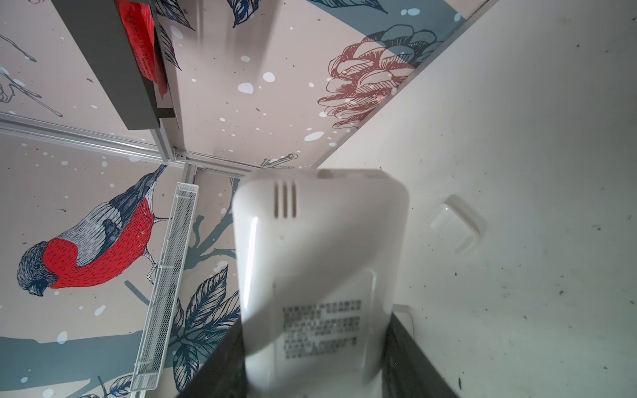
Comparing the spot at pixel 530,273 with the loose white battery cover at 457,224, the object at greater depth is the loose white battery cover at 457,224.
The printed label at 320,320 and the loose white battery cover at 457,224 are 23.7cm apart.
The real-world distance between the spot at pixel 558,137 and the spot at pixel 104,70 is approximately 40.6cm.
